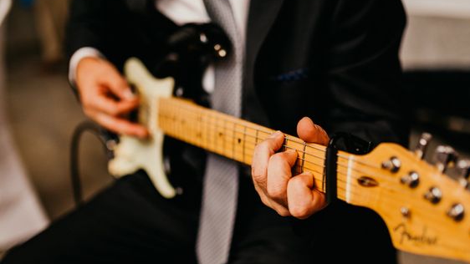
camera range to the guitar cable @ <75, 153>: 1332mm
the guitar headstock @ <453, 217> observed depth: 482mm
